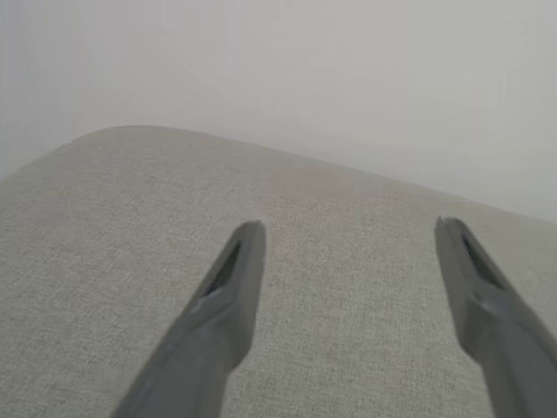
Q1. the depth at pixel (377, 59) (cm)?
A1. Pixel (377, 59) has a depth from the camera of 57.5 centimetres.

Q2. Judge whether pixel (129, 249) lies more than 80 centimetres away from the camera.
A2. Nope

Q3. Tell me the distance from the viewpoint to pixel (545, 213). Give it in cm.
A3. In camera coordinates, pixel (545, 213) has a depth of 63.0 centimetres.

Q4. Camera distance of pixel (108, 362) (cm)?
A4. Measured from the camera, pixel (108, 362) is 25.3 centimetres away.

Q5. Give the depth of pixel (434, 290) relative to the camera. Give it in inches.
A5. Pixel (434, 290) lies at roughly 12.3 inches from the camera.

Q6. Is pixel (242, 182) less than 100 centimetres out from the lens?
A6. Yep

